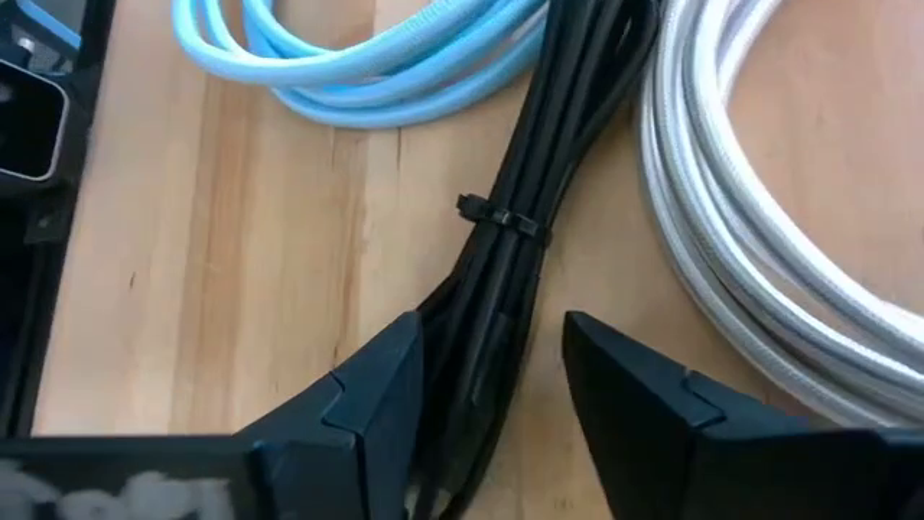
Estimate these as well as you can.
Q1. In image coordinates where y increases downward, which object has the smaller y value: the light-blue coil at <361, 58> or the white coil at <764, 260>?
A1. The light-blue coil

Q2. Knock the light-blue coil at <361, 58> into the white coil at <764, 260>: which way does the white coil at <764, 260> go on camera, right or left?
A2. Right

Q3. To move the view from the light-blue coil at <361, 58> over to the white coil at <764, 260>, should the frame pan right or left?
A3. Right

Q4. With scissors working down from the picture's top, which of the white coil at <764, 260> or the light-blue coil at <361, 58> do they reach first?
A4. The light-blue coil

